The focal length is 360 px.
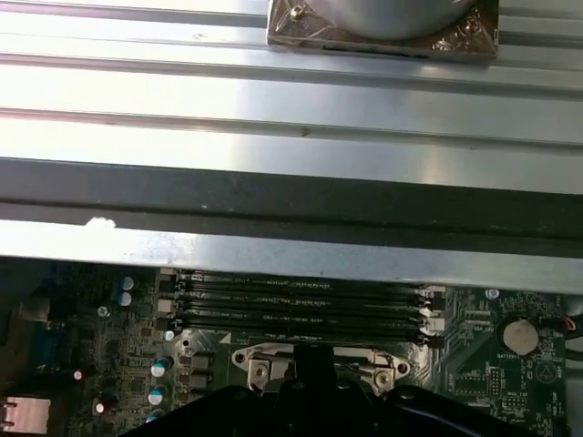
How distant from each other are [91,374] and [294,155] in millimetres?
184

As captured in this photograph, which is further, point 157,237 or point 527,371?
point 527,371

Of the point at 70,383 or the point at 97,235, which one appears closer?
the point at 97,235

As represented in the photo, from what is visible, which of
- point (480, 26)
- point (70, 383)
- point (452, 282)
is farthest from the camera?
point (480, 26)

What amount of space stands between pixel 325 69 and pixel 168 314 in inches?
7.52

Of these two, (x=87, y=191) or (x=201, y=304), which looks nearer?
(x=87, y=191)

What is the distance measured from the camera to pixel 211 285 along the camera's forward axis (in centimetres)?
21.0

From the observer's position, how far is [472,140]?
25.1cm

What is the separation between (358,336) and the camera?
0.684ft

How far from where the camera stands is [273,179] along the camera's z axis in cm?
6.7

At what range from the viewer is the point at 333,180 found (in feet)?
0.219

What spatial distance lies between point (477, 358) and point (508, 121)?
0.532ft

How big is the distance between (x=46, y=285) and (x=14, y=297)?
2.9 cm

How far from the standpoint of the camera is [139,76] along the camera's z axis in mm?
252

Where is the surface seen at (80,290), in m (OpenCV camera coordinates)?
(-0.123, 0.040, 0.212)

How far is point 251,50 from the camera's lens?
0.254m

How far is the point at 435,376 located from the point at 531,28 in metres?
0.250

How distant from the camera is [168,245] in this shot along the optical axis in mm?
67

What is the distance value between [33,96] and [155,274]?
0.159m

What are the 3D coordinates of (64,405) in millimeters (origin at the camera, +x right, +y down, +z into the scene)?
(-121, 98, 191)

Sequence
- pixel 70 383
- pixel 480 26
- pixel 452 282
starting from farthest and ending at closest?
pixel 480 26 → pixel 70 383 → pixel 452 282

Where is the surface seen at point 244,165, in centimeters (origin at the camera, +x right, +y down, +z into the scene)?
(-3.1, -3.9, 24.7)

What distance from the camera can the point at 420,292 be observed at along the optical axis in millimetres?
204
